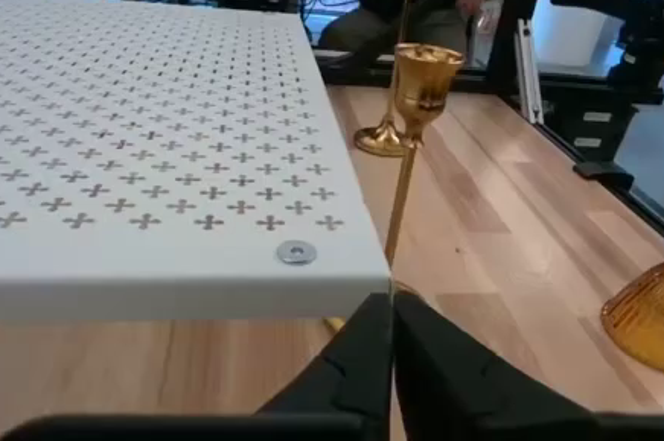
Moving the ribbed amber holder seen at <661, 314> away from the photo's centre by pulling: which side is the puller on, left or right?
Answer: Right
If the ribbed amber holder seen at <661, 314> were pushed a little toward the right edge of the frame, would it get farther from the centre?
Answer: Yes
